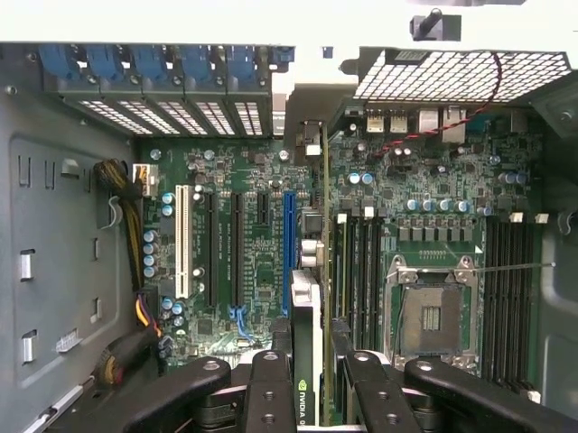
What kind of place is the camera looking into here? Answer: It is looking into an open desktop computer case with a green motherboard inside.
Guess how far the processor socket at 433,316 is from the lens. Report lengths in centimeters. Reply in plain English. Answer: It's roughly 28.4 cm from the lens.
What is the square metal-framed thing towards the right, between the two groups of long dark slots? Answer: An empty CPU socket
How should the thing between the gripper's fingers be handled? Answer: Hold it gently by its edges, keep it upright, and avoid knocking it against the board.
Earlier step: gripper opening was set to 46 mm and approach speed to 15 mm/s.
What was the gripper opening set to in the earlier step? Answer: 46 mm
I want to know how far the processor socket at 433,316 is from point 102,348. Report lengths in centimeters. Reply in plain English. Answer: My estimate is 24.3 cm.
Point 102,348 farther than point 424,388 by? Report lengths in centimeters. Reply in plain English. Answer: 13.4 cm farther.
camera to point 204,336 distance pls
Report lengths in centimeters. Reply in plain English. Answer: Estimated at 28.0 cm.
